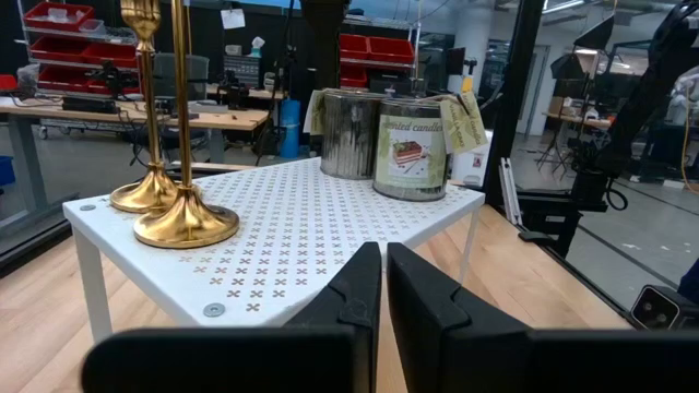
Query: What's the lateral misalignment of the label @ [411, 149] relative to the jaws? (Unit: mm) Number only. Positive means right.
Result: +43
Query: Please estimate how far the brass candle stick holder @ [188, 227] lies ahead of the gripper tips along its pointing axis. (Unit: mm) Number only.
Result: 106
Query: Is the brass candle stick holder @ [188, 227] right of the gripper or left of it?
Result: left
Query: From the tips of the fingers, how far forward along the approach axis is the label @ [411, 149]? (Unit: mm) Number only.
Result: 223
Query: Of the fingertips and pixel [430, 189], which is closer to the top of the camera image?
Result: pixel [430, 189]
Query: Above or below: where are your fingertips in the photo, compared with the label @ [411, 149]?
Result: below
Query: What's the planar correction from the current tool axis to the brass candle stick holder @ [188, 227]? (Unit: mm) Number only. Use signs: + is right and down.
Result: [-114, +37]
